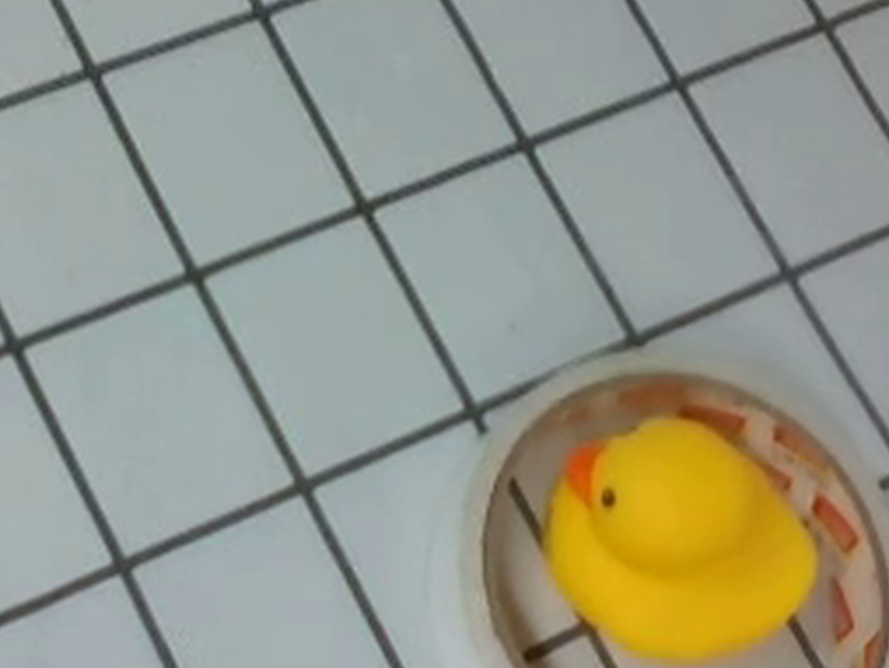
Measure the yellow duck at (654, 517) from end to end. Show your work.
True span ≈ 4.8 cm
Edge pixels: (600, 442), (745, 644)
Span in the image = √((745 - 600)² + (644 - 442)²) = 249 px
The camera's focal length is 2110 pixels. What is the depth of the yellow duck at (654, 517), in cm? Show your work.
Distance from the camera = focal length · true span / span in the image = 2110 · 4.8 / 249 = 40.7 cm
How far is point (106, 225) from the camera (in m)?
0.425
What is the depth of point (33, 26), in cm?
43.5
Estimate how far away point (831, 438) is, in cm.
42.8
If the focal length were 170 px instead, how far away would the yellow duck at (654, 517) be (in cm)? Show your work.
Distance from the camera = focal length · true span / span in the image = 170 · 4.8 / 249 = 3.3 cm
